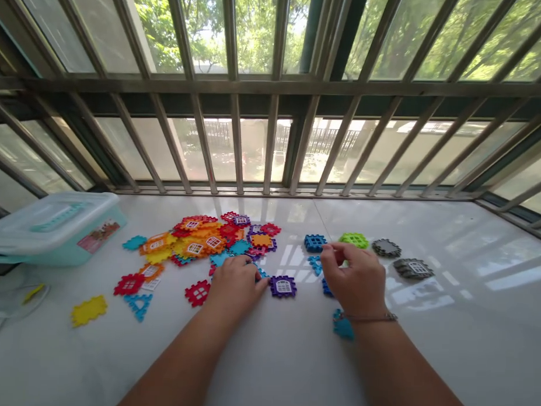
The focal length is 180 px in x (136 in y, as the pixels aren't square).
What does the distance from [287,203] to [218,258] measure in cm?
47.9

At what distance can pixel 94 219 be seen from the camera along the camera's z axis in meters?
0.41

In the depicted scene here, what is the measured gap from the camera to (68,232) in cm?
34.8

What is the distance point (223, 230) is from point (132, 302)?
0.28 m

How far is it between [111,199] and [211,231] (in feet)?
0.96

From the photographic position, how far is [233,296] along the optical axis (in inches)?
11.37

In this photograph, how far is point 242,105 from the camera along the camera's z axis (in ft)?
2.01

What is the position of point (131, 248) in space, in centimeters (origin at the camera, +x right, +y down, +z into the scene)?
(-36.3, 15.6, 43.7)

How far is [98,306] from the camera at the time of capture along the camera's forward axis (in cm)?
32.0

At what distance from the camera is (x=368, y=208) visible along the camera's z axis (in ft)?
2.55

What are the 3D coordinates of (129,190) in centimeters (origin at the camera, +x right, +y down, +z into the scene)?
(-54.1, -6.2, 65.1)

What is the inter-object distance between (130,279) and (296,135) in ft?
2.19

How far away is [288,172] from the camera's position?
2.224 ft

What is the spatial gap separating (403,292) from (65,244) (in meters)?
1.79

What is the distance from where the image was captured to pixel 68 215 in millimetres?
372

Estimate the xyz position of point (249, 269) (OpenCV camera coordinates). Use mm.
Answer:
(-41, 172, 347)

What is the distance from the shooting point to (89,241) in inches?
15.82
